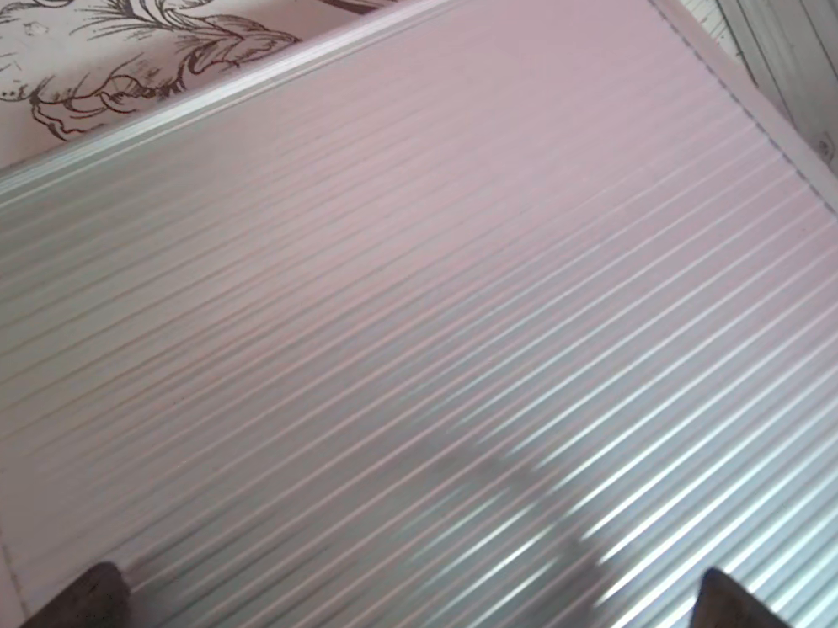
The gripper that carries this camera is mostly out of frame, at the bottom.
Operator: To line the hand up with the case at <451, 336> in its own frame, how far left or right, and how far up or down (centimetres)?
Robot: right by 0.9 cm, up by 2.2 cm
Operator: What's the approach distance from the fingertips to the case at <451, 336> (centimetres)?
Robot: 4.3 cm
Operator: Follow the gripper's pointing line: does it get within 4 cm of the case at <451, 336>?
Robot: yes
